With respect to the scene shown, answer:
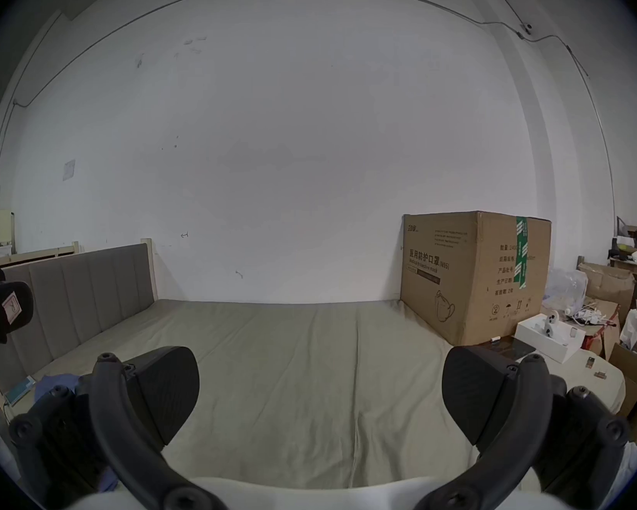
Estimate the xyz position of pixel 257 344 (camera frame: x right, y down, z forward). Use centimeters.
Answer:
(-22.2, 32.6, 73.9)

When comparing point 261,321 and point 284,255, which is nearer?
point 261,321

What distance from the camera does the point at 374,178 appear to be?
1123mm

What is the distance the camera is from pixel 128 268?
86.0 centimetres

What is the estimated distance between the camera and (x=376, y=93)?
1032 millimetres

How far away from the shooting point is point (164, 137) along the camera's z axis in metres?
0.998

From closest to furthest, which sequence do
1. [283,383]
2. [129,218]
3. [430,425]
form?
[430,425] < [283,383] < [129,218]

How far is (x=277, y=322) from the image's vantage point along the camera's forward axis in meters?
0.930

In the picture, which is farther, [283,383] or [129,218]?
[129,218]

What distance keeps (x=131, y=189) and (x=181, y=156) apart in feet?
1.414

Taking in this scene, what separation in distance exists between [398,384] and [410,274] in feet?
2.266

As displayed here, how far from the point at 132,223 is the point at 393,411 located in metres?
1.608

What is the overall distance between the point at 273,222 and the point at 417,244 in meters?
0.746

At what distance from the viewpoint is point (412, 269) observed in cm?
107.7

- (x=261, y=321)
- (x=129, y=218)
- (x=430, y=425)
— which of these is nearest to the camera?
(x=430, y=425)

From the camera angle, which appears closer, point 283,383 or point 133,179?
point 283,383

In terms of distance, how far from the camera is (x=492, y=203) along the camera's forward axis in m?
1.148

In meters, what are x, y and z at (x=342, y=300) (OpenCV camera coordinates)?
(0.137, 0.257, 1.211)

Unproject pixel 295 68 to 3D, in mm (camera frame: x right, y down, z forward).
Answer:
(-140, -1100, 984)

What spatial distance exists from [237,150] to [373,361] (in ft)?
3.857

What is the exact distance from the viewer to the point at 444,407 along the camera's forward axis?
0.394m

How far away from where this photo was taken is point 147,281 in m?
1.020

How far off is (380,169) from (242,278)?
971 millimetres
